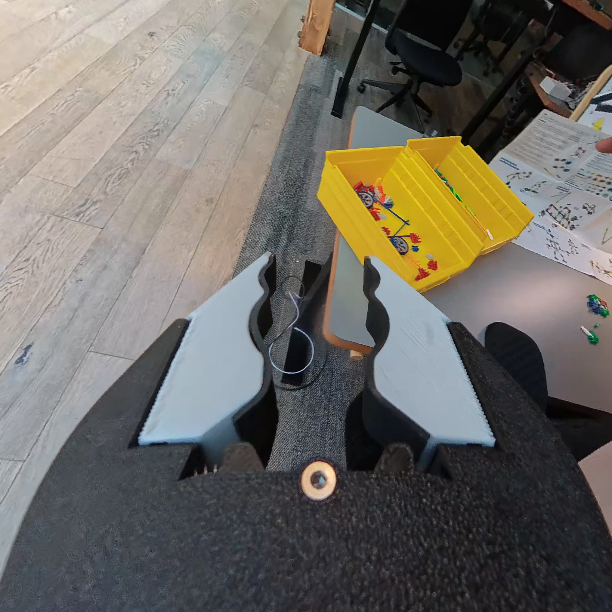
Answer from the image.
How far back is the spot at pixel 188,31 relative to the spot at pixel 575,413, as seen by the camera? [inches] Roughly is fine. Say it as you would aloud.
Fifty-two inches

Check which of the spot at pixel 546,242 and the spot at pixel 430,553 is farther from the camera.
The spot at pixel 546,242

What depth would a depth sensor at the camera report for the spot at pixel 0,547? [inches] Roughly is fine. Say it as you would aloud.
Thirty-one inches

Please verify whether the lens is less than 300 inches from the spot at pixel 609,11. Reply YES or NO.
YES

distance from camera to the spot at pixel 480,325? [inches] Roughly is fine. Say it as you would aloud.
Twenty-three inches

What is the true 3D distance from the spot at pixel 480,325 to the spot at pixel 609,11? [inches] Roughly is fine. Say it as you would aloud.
One hundred eighty-four inches

